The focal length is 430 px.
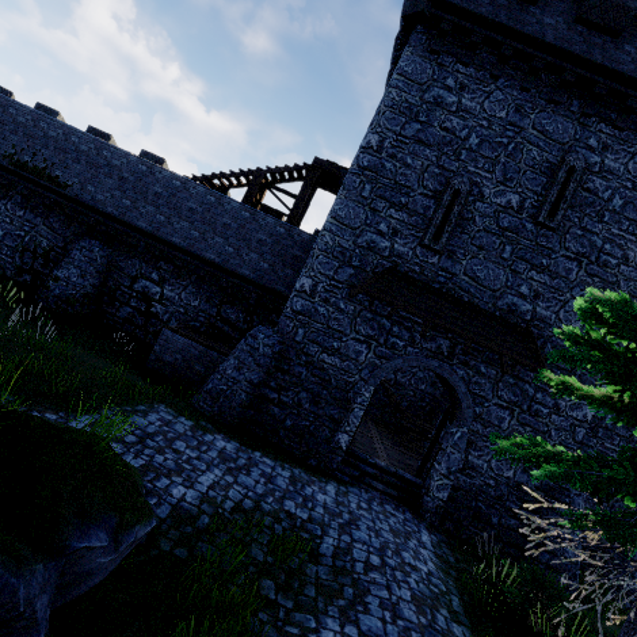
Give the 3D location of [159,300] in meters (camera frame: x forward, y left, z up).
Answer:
(17.34, 6.42, 0.74)

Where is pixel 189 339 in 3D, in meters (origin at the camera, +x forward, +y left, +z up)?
(14.96, 4.49, -0.72)

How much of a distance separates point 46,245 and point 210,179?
23.6 ft

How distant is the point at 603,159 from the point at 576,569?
39.8 ft

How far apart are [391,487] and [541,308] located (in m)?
7.16

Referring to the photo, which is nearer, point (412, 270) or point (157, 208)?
point (412, 270)

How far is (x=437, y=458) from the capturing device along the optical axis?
13904mm

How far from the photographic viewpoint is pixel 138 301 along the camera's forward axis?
17376 mm

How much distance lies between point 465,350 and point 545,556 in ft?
20.8

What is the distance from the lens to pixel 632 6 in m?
12.2

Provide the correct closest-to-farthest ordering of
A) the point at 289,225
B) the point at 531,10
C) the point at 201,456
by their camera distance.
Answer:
the point at 201,456 < the point at 531,10 < the point at 289,225

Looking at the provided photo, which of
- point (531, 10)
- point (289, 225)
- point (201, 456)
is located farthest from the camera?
point (289, 225)

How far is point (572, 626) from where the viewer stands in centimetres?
884

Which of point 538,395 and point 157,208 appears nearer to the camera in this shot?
point 538,395

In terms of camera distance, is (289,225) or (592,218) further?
(289,225)

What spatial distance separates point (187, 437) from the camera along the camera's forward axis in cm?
1029

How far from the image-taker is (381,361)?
13.4 m

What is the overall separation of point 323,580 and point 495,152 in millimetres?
12419

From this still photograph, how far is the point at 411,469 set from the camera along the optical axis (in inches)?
605

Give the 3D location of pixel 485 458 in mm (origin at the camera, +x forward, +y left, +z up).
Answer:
(13300, -5053, -4242)

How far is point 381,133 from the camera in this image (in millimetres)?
13442

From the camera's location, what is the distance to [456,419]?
13.8m

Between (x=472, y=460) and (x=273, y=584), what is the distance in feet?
27.2
